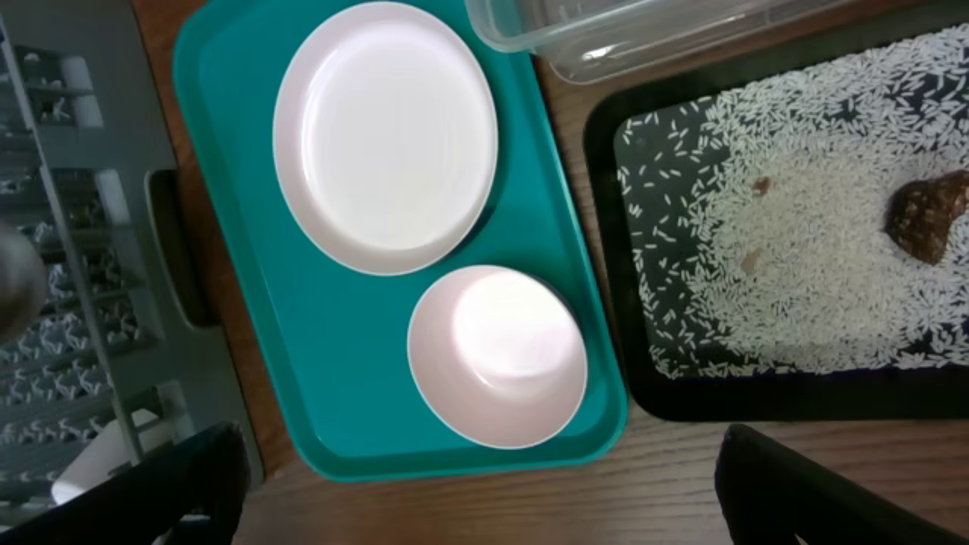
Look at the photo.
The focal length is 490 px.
breadth of the white bowl seen at <495, 347> (cm) = 12.1
camera proximity the white bowl seen at <495, 347> vs the black tray = black tray
